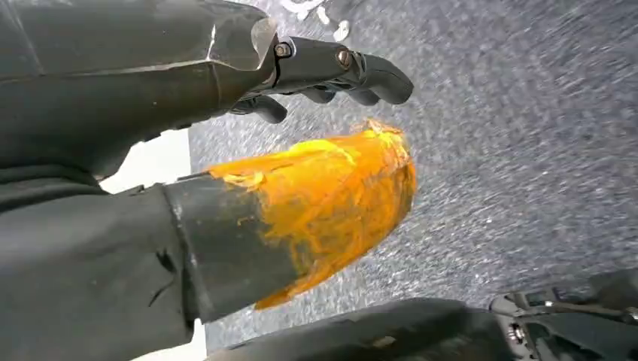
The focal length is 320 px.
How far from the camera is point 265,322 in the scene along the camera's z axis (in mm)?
950

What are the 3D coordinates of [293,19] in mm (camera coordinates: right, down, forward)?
(-91, -481, 945)

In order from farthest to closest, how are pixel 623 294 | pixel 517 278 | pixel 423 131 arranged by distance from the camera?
pixel 423 131 → pixel 517 278 → pixel 623 294

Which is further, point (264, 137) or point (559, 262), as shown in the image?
point (264, 137)

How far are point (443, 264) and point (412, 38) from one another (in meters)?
0.458

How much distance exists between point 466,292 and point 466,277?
25 mm

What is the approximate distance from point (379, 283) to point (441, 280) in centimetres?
13.9

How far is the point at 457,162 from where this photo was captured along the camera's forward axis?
583mm

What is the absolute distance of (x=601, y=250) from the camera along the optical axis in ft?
1.412

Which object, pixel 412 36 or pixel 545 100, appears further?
pixel 412 36

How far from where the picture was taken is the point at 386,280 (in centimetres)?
67.0

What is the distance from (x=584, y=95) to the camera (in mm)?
454

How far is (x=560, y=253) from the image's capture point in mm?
462

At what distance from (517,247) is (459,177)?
147mm

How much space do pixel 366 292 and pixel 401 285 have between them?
0.302 feet

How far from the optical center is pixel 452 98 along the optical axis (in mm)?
599

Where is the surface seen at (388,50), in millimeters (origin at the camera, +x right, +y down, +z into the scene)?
(141, -291, 711)

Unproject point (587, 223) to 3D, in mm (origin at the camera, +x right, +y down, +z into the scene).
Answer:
(366, 58, 443)

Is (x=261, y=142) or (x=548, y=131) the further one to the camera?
(x=261, y=142)

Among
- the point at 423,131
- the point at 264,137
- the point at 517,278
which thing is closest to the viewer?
the point at 517,278

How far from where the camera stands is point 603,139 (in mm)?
437

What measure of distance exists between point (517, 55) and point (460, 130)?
0.479ft

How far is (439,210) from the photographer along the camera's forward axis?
23.72 inches
